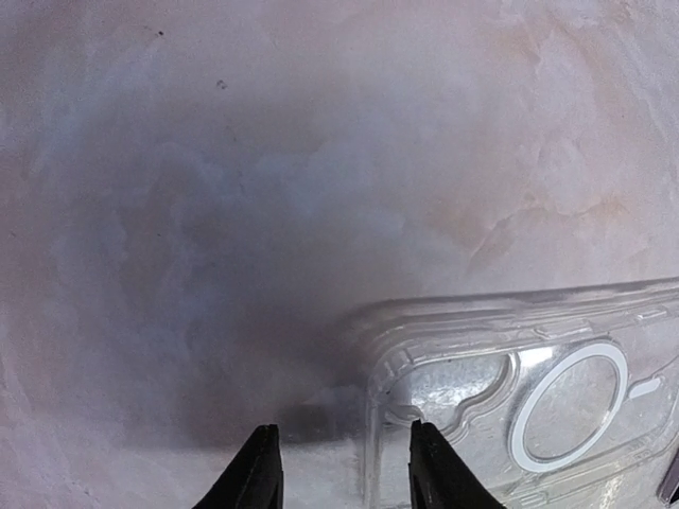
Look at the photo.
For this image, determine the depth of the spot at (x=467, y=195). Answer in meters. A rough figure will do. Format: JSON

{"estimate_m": 0.09}

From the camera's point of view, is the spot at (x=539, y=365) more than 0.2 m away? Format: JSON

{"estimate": false}

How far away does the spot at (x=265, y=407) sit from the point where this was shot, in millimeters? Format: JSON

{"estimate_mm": 99}

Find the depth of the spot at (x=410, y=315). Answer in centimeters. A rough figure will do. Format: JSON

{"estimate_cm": 10}

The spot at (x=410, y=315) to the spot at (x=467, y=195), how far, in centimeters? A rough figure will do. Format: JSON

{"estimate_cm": 3}

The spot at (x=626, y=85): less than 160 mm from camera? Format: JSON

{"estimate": true}

